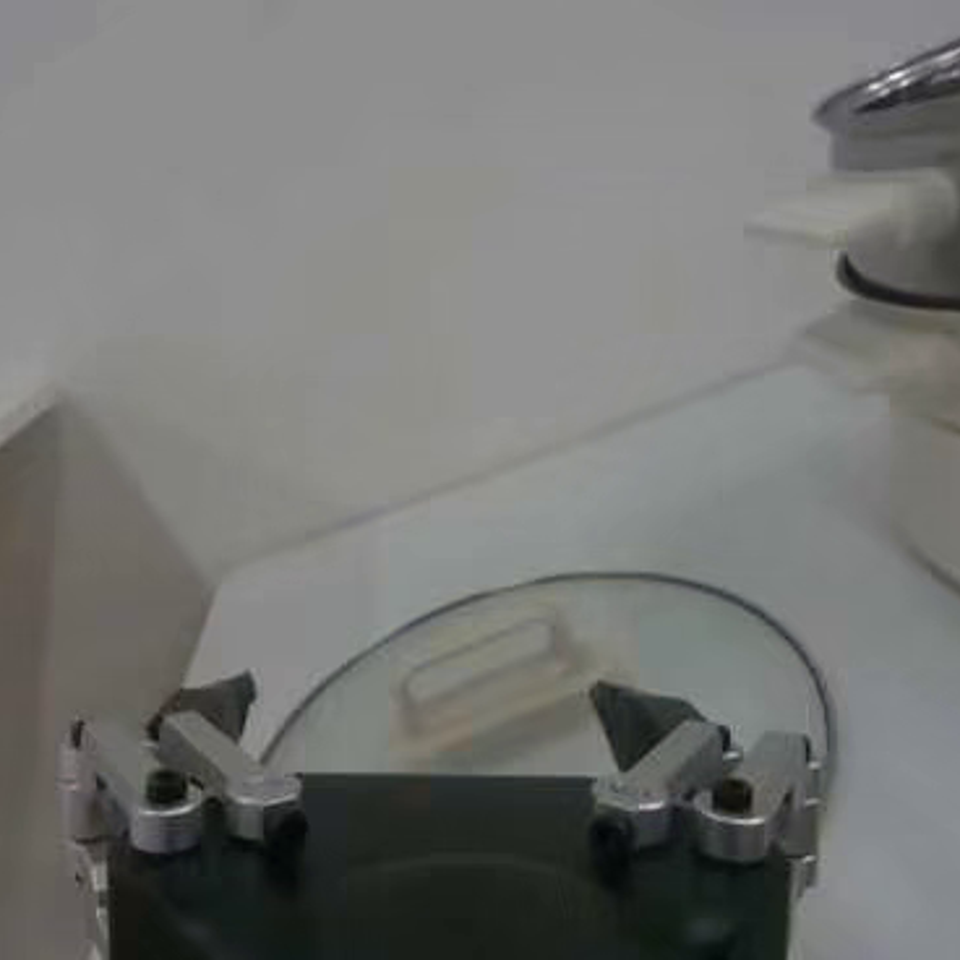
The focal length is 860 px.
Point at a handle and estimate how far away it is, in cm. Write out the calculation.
Position in the image: (862, 207)
Endpoints: (751, 216), (957, 205)
Size in pixels = sqrt((957 - 751)^2 + (216 - 205)^2) = 206 px
True size: about 7.3 cm
Depth = focal length * true size / size in pixels = 860 * 7.3 / 206 = 30.5 cm
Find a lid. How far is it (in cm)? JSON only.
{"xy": [460, 697], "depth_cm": 38.5}
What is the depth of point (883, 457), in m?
0.512
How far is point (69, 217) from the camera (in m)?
0.640
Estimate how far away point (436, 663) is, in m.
0.390
